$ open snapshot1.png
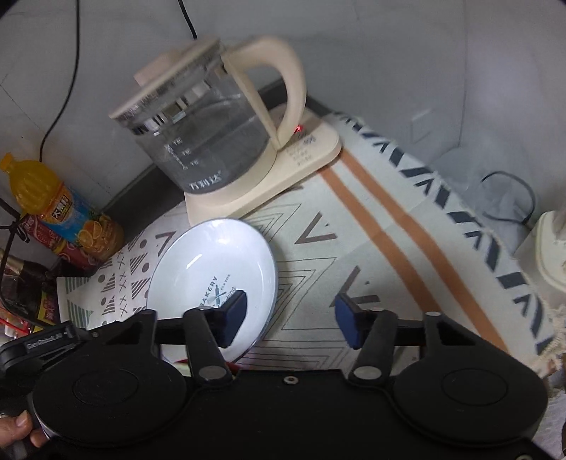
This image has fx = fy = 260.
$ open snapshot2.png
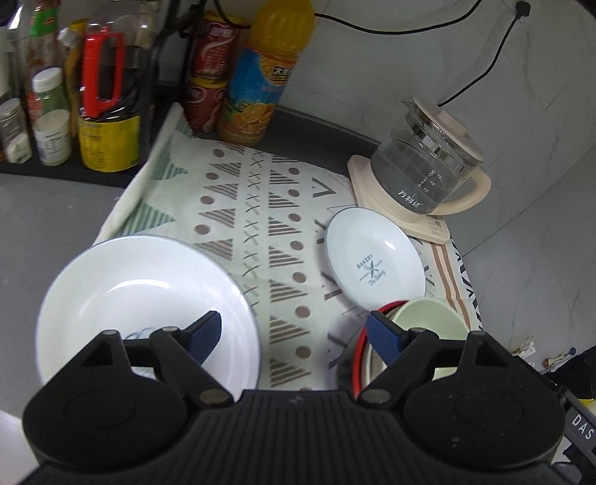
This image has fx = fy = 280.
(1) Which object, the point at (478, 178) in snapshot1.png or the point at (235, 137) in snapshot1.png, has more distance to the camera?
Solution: point at (478, 178) in snapshot1.png
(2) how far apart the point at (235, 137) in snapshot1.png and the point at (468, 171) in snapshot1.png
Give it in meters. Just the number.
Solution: 0.775
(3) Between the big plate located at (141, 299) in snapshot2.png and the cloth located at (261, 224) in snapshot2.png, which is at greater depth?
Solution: cloth
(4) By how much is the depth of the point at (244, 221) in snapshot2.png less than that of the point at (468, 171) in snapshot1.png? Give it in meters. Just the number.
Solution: 0.351
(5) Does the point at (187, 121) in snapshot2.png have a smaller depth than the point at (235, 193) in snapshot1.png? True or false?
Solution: false
